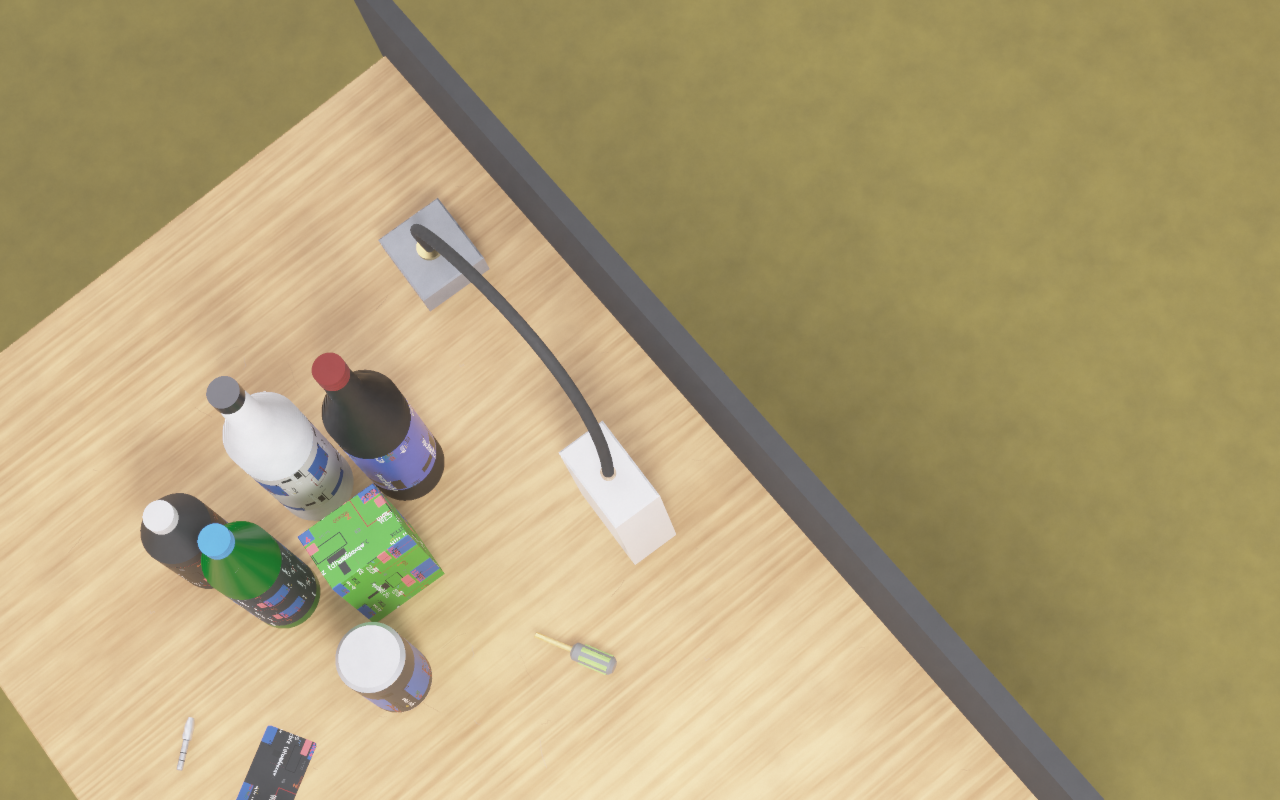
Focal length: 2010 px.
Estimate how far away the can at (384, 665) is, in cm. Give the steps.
Real span ≈ 6.3 cm
Endpoints: (364, 696), (403, 638)
Apparent span = √((403 - 364)² + (696 - 638)²) = 70 px
Depth = focal length × real span / apparent span = 2010 × 6.3 / 70 = 180.9 cm
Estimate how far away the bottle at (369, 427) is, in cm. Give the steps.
Real span ≈ 7.4 cm
Endpoints: (343, 450), (404, 397)
Apparent span = √((404 - 343)² + (450 - 397)²) = 81 px
Depth = focal length × real span / apparent span = 2010 × 7.4 / 81 = 183.6 cm
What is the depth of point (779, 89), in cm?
299.3
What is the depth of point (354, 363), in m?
2.069
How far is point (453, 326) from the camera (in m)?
2.068
